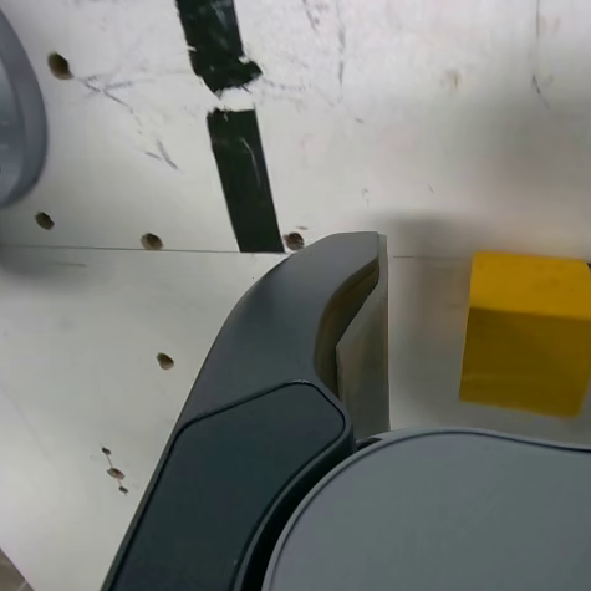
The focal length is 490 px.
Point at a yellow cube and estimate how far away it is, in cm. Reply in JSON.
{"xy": [535, 316], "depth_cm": 13.9}
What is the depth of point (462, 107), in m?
0.150
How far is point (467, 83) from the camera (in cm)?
14.6
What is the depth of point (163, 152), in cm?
17.9
